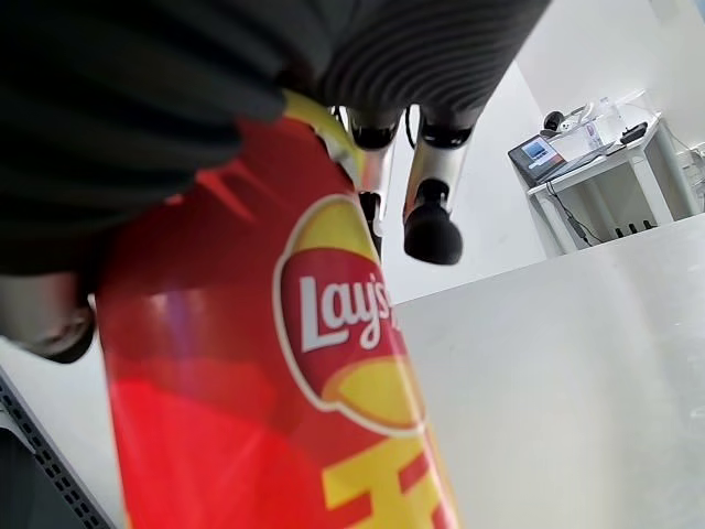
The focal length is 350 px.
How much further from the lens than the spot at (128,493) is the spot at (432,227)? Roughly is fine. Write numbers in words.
fifty-six millimetres
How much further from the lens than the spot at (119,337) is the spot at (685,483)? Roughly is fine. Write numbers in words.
ninety-six millimetres
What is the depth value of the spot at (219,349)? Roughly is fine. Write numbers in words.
fifty-eight millimetres
